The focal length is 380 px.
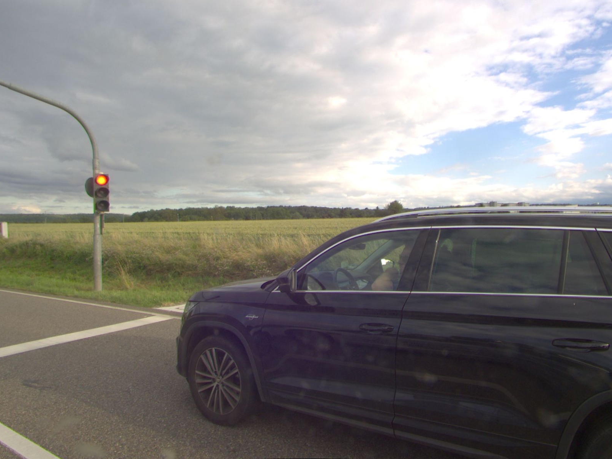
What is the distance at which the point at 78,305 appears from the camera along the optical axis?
8501mm

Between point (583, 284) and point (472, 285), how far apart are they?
66cm

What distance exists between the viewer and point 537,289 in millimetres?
2151

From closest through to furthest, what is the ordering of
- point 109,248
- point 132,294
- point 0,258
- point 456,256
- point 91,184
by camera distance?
1. point 456,256
2. point 132,294
3. point 91,184
4. point 109,248
5. point 0,258

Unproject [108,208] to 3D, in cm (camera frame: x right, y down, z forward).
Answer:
(-602, -62, 1147)

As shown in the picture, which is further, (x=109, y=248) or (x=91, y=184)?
(x=109, y=248)

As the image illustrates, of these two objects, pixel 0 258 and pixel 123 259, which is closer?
pixel 123 259

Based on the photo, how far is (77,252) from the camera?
18831mm

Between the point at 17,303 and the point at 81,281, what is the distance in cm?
525

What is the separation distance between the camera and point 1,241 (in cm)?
2487

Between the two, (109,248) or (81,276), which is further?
(109,248)

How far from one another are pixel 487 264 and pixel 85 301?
31.2ft

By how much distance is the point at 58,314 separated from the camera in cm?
755

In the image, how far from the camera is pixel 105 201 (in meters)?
11.4

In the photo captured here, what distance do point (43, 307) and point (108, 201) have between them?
12.9ft

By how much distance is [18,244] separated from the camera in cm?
2222

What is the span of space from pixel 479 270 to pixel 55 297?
10.9 m

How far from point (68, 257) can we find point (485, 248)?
2103 centimetres

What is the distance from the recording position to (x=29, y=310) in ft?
26.6

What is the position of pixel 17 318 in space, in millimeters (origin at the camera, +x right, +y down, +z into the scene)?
(-5576, 1653, 7215)

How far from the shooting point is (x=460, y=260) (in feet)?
7.56

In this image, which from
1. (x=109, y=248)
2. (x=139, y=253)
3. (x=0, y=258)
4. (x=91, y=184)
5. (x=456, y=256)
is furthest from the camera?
(x=0, y=258)

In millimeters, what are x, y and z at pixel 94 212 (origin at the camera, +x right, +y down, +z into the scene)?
(-6394, -502, 11321)
